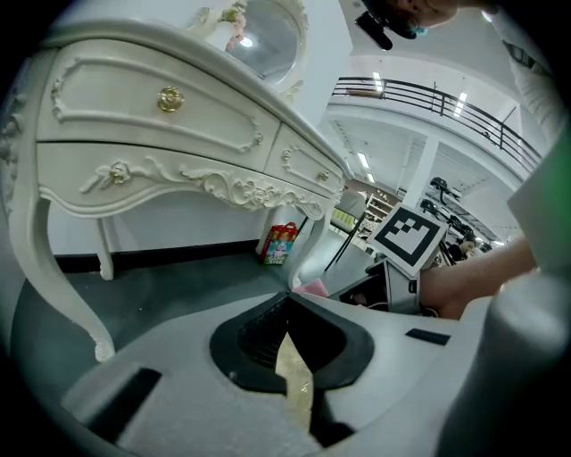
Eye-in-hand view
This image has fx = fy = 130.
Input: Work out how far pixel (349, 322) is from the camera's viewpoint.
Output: Maybe 61mm.
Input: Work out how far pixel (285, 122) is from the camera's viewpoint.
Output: Maybe 239mm.
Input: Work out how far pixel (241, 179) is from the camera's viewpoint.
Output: Maybe 247mm.
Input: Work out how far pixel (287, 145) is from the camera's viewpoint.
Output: Maybe 280mm.
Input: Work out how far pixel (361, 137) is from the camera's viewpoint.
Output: Maybe 3099mm.
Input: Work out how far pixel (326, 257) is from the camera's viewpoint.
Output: Maybe 1442mm.
